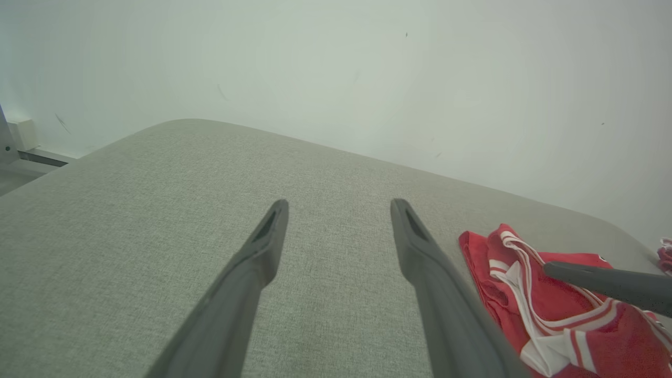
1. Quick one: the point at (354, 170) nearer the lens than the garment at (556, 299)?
No.
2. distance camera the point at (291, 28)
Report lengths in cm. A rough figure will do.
Approximately 55 cm.
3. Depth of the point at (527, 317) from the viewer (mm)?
Approximately 221 mm.
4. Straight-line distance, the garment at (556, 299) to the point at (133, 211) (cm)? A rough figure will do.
Approximately 42 cm.
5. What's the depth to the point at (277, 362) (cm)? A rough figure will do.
Approximately 17 cm.
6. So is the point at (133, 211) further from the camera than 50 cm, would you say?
No.
